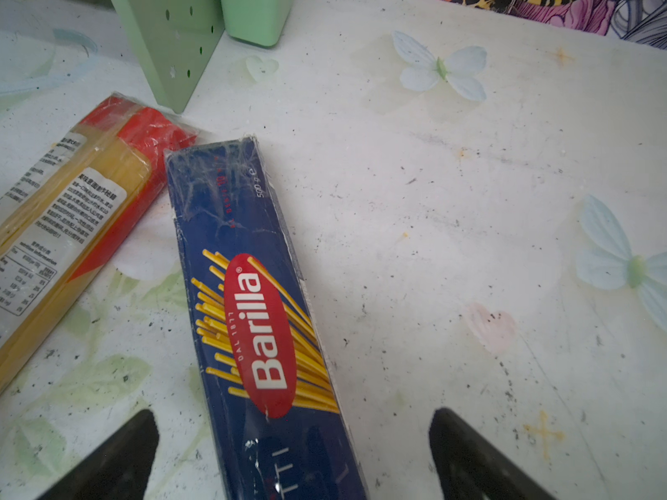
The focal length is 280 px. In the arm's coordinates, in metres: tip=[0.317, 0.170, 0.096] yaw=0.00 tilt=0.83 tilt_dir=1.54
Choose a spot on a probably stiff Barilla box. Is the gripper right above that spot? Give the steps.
Probably stiff Barilla box: pixel (281, 434)
Where the gripper would land: (287, 409)
Gap right in the image ≈ -0.003 m
Gap up in the image ≈ -0.010 m
Image right, in the arm's axes = (cos(yaw), sin(yaw)) = (cos(0.00), sin(0.00)) = (1.000, 0.000)
Image up, in the arm's axes = (-sin(yaw), cos(yaw)) = (0.000, 1.000)
Move = gap right × image right + gap up × image up = -0.003 × (1.000, 0.000) + (-0.010) × (0.000, 1.000) = (-0.003, -0.010) m
New position = tip + move = (0.317, 0.170) + (-0.003, -0.010) = (0.314, 0.160) m
Length of the move = √((-0.003)² + (-0.010)²) = 0.010 m
Lined up (within 0.02 m)? 0.010 < 0.02, so yes
